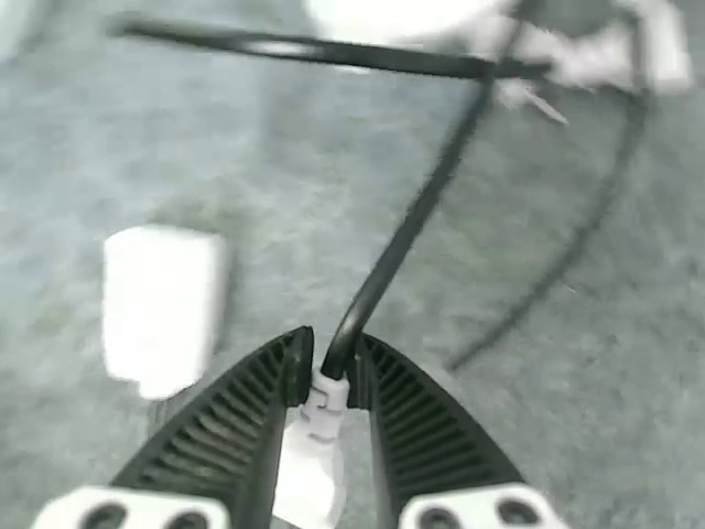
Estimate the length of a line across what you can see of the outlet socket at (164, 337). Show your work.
Real span ≈ 6.1 cm
Edge pixels: (163, 399), (167, 226)
Span in the image = √((167 − 163)² + (399 − 226)²) = 173 px
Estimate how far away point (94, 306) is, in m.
0.175
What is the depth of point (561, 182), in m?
0.167
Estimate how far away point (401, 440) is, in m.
0.093
